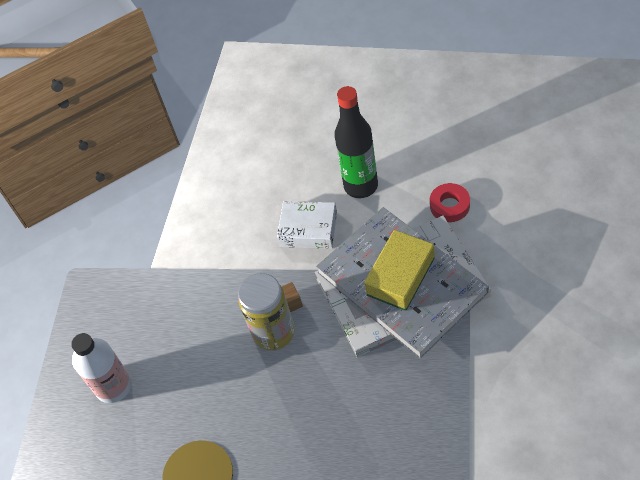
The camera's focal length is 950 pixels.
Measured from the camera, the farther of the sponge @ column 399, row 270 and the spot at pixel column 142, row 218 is the spot at pixel column 142, row 218.
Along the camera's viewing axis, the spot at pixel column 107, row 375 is 1.4 m out.
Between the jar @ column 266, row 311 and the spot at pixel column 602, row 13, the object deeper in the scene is the spot at pixel column 602, row 13.
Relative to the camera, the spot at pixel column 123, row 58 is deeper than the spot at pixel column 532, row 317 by 0.8 m.
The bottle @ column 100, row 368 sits 1.4 m from the camera.
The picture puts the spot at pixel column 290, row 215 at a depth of 1.6 m.
